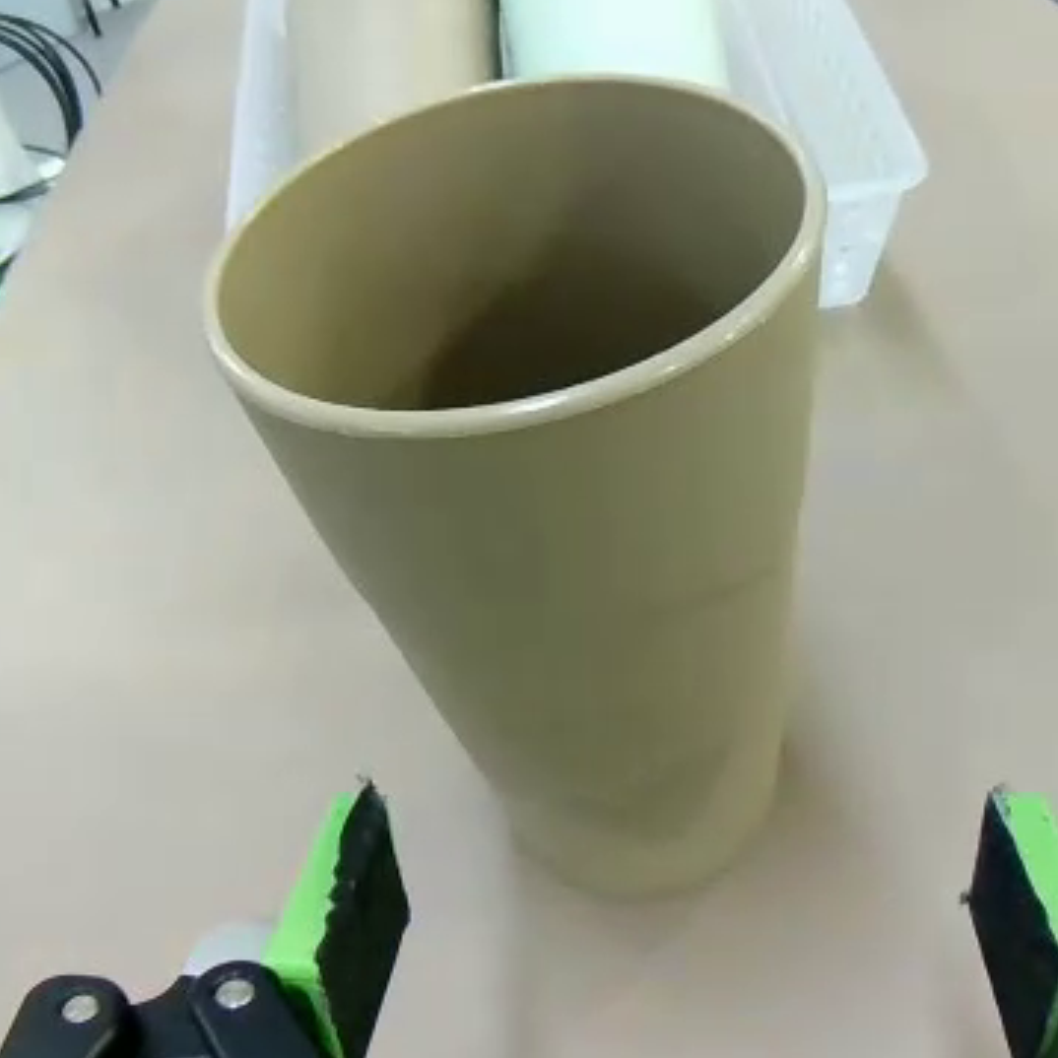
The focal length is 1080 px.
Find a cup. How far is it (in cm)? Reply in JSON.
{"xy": [536, 480], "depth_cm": 12.3}
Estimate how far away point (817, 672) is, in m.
0.27
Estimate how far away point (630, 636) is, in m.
0.15
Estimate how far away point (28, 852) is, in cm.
25.0
